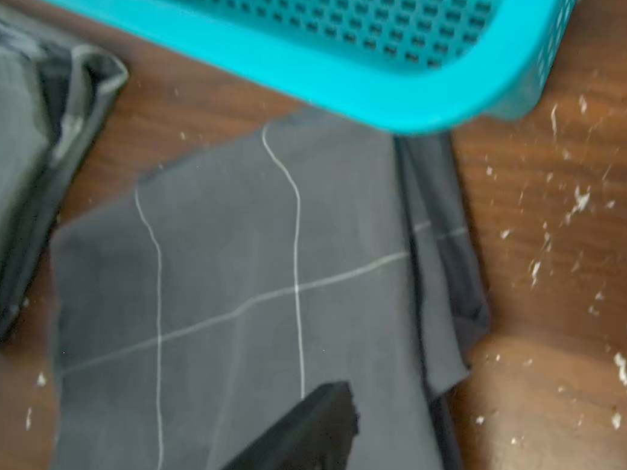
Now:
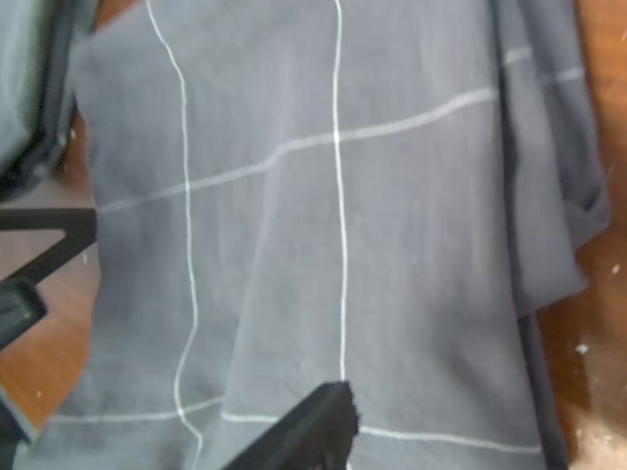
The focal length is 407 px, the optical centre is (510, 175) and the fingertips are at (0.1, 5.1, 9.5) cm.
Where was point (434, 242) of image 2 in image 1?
[370, 358]
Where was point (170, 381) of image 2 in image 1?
out of view
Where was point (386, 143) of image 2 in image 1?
[334, 289]
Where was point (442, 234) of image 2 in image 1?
[376, 351]
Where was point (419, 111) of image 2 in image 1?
[357, 265]
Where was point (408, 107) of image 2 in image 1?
[350, 263]
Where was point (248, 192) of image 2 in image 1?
[218, 337]
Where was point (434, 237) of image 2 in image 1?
[371, 354]
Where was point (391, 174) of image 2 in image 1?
[338, 311]
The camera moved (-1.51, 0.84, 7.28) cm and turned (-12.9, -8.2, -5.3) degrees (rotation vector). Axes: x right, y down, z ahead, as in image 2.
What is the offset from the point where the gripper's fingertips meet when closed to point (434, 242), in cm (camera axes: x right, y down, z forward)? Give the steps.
In image 1: (370, 358)
Lens distortion: small
With the camera's turn undone = (370, 358) rotated by (12.9, 8.2, 5.3) degrees = (429, 242)
Disparity in x = 429 - 434 = -5 px, too small to triangulate
Depth ~ 12.4 cm
Right of the camera = (x - centre x) * depth / focal length = (434 - 510) * 12.4 / 407 = -2.3 cm
Down from the camera = (y - centre y) * depth / focal length = (242 - 175) * 12.4 / 407 = 2.0 cm
From the fingertips = (right, down, depth) - fingertips = (-2.3, 2.0, 12.4) - (0.1, 5.1, 9.5) = (-2.4, -3.1, 2.9) cm
Between the fingers? no
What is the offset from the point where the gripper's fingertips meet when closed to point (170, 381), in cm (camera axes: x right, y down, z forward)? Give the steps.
In image 1: out of view, so can't triangulate
Depth ~ 17.6 cm
Right of the camera ~ -14.8 cm
Down from the camera ~ 8.3 cm
From the fingertips = (right, down, depth) - fingertips = (-14.8, 8.3, 17.6) - (0.1, 5.1, 9.5) = (-14.9, 3.2, 8.1) cm
Between the fingers? no
